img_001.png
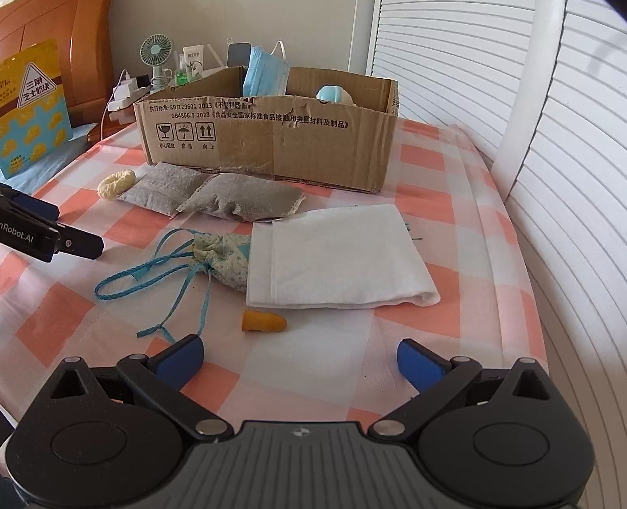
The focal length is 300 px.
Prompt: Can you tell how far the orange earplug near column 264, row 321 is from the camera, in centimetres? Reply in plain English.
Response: Approximately 15.3 cm.

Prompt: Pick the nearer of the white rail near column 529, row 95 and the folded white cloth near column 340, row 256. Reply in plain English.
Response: the folded white cloth

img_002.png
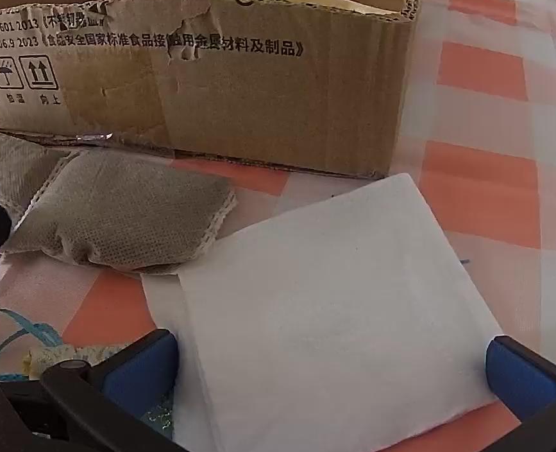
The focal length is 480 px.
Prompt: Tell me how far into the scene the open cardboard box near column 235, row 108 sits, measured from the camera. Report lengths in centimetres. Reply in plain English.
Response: The camera is 18.7 cm from the open cardboard box near column 235, row 108.

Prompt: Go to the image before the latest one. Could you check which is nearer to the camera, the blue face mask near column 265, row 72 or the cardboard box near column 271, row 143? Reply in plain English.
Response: The cardboard box is closer to the camera.

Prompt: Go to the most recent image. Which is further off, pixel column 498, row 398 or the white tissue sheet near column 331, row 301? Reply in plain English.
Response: I think the white tissue sheet near column 331, row 301.

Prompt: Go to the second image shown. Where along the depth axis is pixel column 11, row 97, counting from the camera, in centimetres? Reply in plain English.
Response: The camera is 21.5 cm from pixel column 11, row 97.

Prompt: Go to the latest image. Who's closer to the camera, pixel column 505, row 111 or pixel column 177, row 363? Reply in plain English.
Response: Pixel column 177, row 363 is nearer.

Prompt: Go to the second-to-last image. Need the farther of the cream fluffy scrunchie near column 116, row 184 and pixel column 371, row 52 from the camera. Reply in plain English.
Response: I'd go with pixel column 371, row 52.

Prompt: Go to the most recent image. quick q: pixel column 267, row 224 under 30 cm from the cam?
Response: yes

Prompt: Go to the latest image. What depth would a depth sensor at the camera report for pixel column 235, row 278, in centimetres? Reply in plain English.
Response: Its depth is about 16.9 cm.

